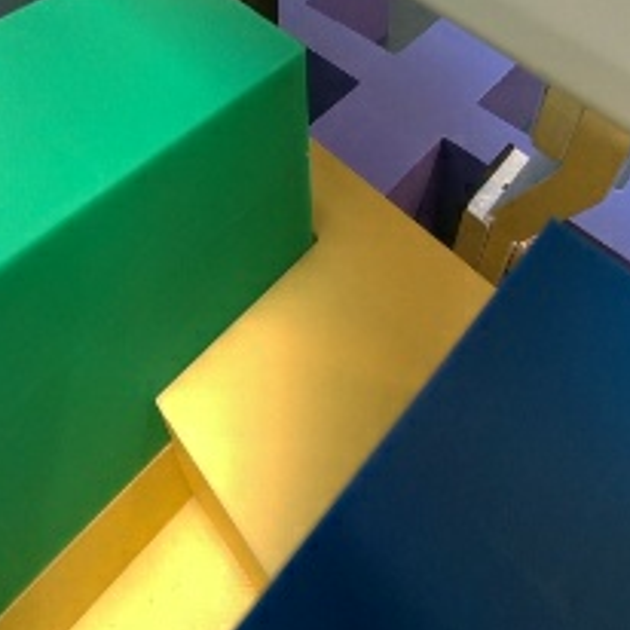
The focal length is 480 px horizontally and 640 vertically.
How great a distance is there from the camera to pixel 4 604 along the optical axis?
65mm

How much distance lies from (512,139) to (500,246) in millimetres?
40

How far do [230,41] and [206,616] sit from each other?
66 millimetres

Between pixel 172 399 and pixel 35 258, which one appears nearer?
pixel 35 258

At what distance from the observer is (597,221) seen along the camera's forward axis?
0.116 metres

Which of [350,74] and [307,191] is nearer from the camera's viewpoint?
[307,191]

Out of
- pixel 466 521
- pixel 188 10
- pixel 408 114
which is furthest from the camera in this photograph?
pixel 408 114

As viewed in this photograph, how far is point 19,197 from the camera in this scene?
1.90 inches

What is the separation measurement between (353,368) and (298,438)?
1.1 cm

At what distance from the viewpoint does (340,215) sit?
0.084 meters

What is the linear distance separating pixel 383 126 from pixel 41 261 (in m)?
0.106

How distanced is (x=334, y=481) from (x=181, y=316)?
26 millimetres

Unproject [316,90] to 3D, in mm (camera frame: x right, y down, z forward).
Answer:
(1, -58, 165)

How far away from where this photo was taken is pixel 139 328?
0.060 meters

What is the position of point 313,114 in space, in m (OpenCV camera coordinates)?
(-0.001, -0.054, 0.173)

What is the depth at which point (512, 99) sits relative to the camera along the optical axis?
0.517 feet

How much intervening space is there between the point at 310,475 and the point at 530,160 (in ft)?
0.228

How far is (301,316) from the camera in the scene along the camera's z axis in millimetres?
74

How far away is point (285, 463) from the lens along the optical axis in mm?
63

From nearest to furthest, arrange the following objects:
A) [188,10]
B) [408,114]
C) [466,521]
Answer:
[466,521] < [188,10] < [408,114]

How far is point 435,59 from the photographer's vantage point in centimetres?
15.1

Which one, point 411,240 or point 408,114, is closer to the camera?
point 411,240

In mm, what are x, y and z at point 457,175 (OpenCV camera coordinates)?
(40, -30, 136)
